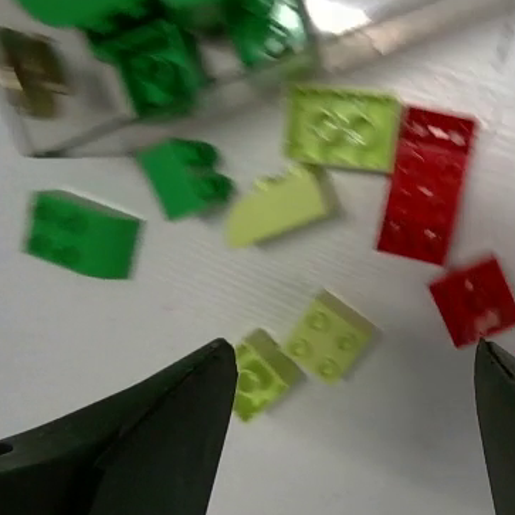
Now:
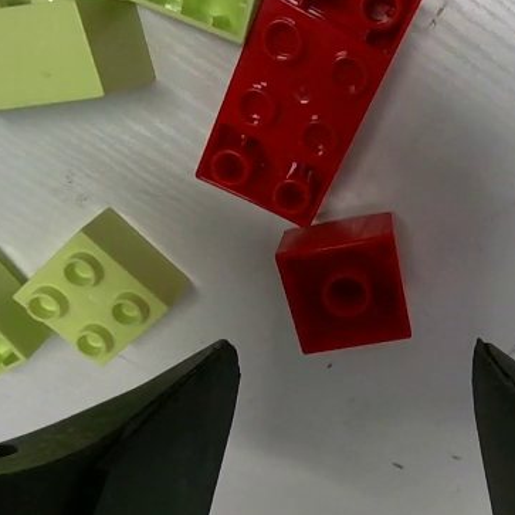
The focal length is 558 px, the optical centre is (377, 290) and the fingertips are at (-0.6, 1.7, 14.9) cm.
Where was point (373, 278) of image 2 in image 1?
[490, 288]
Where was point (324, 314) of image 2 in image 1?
[464, 318]
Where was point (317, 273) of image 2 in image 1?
[455, 292]
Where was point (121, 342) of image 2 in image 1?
[343, 365]
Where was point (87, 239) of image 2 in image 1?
[318, 302]
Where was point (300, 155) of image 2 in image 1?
[430, 224]
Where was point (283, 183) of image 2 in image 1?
[423, 242]
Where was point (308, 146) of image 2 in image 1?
[434, 217]
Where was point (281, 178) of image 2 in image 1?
[422, 239]
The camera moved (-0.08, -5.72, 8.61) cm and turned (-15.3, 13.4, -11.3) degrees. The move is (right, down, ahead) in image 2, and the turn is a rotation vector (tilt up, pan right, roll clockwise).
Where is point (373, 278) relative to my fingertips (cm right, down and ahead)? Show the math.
In image 1: (490, 288)
Lens distortion: small
Corrected for the turn = (490, 288) rotated by (15.3, -13.4, 11.3) degrees = (373, 147)
Shift in y = 147 - 278 = -131 px
Pixels from centre = 147 - 290 = -143 px
Depth = (focal length · move down - pixels from centre · move ahead) / shift = (558 · (-5.72) - (-143) · 8.61) / (-131) = (-3191.76 - (-1231.23)) / (-131) = -1960.53 / (-131) = 15.0 cm
Right of the camera = (x - centre x) · depth / focal length = (373 - 377) · 15.0 / 558 = -0.1 cm
Down from the camera = (y - centre y) · depth / focal length = (278 - 290) · 15.0 / 558 = -0.3 cm
Offset = (right, down, depth) - fingertips = (-0.1, -0.3, 15.0) - (-0.6, 1.7, 14.9) = (0.5, -2.0, 0.1) cm
If I closed now, would that point be between the fingertips? no
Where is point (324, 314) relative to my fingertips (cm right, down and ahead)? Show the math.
In image 1: (464, 318)
Lens distortion: small
Corrected for the turn = (464, 318) rotated by (15.3, -13.4, 11.3) degrees = (341, 172)
Shift in y = 172 - 314 = -142 px
Pixels from centre = 172 - 290 = -118 px
Depth = (focal length · move down - pixels from centre · move ahead) / shift = (558 · (-5.72) - (-118) · 8.61) / (-142) = (-3191.76 - (-1015.98)) / (-142) = -2175.78 / (-142) = 15.3 cm
Right of the camera = (x - centre x) · depth / focal length = (324 - 377) · 15.3 / 558 = -1.5 cm
Down from the camera = (y - centre y) · depth / focal length = (314 - 290) · 15.3 / 558 = 0.7 cm
Offset = (right, down, depth) - fingertips = (-1.5, 0.7, 15.3) - (-0.6, 1.7, 14.9) = (-0.9, -1.0, 0.4) cm
If I closed now, would that point be between the fingertips? maybe
